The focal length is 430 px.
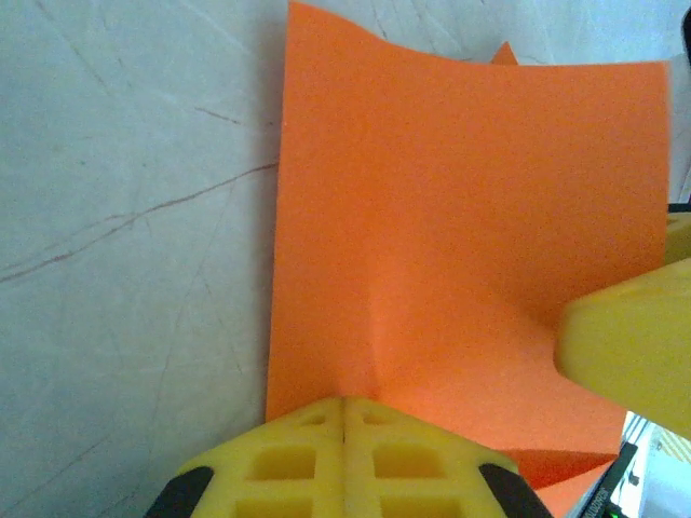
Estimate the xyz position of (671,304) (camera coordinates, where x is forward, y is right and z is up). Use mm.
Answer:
(71, 56, -8)

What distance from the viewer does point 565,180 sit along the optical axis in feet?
0.322

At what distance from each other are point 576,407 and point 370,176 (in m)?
0.083

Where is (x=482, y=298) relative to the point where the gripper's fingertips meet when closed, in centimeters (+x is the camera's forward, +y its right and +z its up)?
(0.6, 3.3, 2.6)

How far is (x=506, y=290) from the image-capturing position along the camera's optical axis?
100 millimetres

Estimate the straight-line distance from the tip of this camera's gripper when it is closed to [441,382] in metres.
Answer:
0.025

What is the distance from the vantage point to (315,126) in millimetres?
70

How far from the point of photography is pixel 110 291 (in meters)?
0.057

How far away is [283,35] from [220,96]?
1.5cm

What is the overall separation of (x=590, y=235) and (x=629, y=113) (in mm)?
29

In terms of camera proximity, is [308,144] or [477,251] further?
[477,251]

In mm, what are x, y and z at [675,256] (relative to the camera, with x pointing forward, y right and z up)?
(107, 86, 1)

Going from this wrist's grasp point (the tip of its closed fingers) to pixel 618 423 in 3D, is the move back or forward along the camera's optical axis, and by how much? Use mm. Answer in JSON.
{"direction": "forward", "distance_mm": 20}

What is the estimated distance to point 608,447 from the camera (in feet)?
0.379

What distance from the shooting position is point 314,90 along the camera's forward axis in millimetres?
68

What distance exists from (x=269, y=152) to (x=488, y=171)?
0.051m

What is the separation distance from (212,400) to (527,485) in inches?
1.98

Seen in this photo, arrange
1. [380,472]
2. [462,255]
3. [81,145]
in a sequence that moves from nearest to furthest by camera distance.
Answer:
[81,145], [380,472], [462,255]

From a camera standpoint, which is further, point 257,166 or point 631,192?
point 631,192

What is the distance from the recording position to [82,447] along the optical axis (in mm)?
59

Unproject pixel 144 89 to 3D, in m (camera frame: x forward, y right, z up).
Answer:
(0.054, -0.025, 0.022)

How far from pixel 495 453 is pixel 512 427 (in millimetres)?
48

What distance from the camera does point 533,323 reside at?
0.333 feet

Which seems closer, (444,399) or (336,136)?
(336,136)

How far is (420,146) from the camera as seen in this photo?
0.086 meters

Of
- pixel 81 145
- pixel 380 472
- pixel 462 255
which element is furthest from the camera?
pixel 462 255

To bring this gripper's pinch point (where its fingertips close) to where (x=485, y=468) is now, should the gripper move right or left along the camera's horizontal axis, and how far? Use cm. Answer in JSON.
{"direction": "right", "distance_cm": 2.1}
